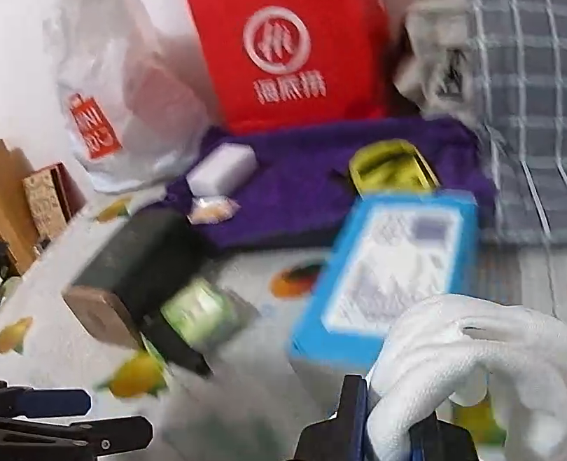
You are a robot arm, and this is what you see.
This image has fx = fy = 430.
Q1. how far away is the red paper bag at pixel x=287, y=41 from the purple blanket at pixel x=301, y=181
Report lengths in centimeters.
A1. My estimate is 17.9 cm.

Q2. Less than 30 cm between the lens and the red paper bag at pixel x=287, y=41?
A2. Nope.

Q3. Along the viewing direction, how far away is the point at x=224, y=356 (centimeters)?
A3. It's about 31.9 cm away.

Q4. The point at x=183, y=4 closer than the white plastic shopping bag at pixel x=119, y=83?
A4. Nope.

Q5. Seen from the camera, which is farther off, the purple blanket at pixel x=301, y=181 or the point at x=565, y=338?
A5. That's the purple blanket at pixel x=301, y=181.

Q6. Depth check: is the white glove at pixel x=483, y=356 in front of the yellow pouch at pixel x=392, y=167 from the camera's point of view?
A6. Yep.

Q7. Length of the straight line joining the white glove at pixel x=483, y=356 and the yellow pouch at pixel x=392, y=167 (centimeters)?
A7. Just about 34.2 cm.

